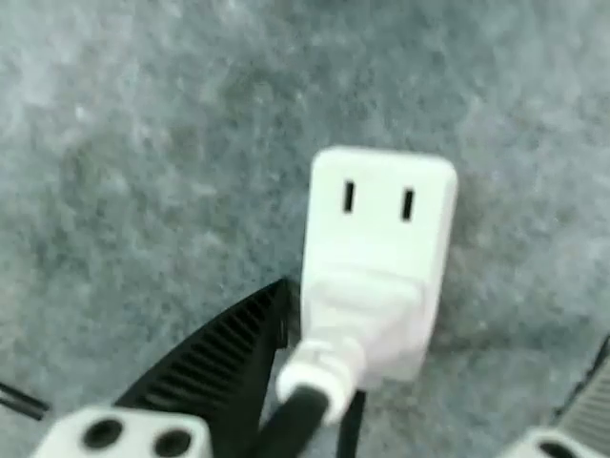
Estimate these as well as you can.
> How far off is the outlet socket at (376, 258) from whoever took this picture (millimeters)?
The outlet socket at (376, 258) is at a depth of 99 mm.
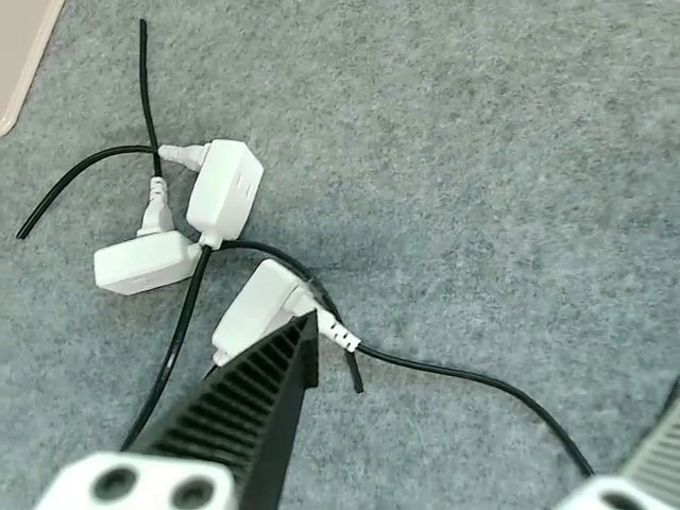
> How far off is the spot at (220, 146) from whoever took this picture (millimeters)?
The spot at (220, 146) is at a depth of 250 mm.
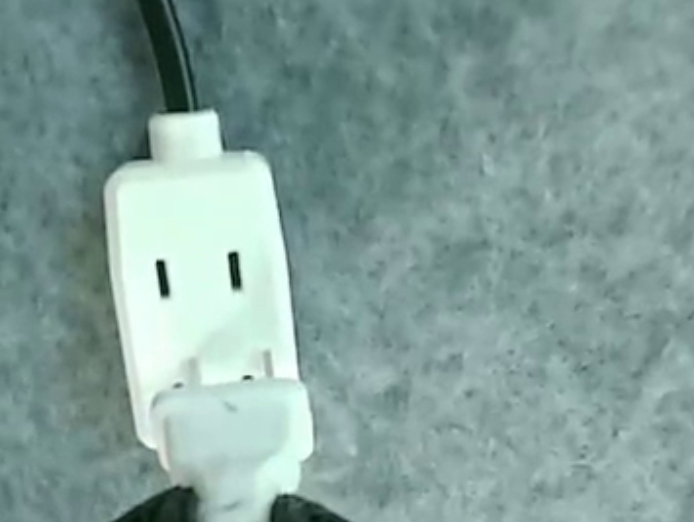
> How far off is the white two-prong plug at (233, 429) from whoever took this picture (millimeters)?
The white two-prong plug at (233, 429) is at a depth of 128 mm.
